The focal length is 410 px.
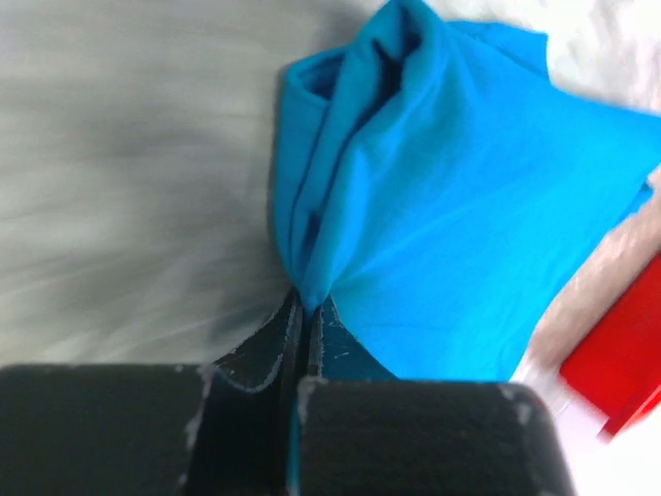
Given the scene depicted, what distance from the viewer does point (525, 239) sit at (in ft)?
0.706

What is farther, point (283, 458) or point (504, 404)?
point (283, 458)

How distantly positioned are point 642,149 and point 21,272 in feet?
0.940

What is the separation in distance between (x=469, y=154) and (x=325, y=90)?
2.52 inches

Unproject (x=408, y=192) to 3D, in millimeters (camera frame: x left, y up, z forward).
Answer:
(-28, 21, 144)

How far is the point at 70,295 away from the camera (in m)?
0.110

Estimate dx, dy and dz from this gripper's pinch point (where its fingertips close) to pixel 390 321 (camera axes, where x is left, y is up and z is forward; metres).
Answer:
(-0.034, -0.014, 0.034)

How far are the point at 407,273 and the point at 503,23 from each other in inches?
3.87

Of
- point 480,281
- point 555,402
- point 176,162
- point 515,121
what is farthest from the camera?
point 555,402

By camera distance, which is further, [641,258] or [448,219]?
[641,258]

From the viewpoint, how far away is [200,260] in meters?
0.127

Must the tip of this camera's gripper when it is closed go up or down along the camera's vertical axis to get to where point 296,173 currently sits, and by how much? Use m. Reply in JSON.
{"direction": "up", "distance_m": 0.041}

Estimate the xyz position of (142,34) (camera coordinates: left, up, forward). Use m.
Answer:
(0.041, 0.047, 0.088)

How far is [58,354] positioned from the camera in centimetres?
11.7

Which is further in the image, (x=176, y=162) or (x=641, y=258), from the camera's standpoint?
(x=641, y=258)

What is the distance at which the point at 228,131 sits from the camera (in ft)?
0.360

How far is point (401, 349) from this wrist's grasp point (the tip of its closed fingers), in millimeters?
72

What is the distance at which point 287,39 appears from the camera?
0.344 ft

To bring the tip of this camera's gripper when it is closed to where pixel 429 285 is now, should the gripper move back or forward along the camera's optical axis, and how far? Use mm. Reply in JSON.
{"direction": "forward", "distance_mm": 36}

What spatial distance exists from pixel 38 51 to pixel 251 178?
57 millimetres

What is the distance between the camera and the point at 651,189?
0.280 metres

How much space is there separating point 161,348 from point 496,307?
0.185 meters

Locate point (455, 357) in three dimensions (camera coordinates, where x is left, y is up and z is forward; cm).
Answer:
(-7.5, -6.3, 23.8)

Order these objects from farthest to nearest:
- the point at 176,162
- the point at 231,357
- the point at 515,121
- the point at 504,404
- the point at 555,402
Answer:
1. the point at 555,402
2. the point at 515,121
3. the point at 176,162
4. the point at 231,357
5. the point at 504,404

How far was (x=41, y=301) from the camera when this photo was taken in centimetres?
10.7

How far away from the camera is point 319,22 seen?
107mm

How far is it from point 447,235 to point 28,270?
0.147 m
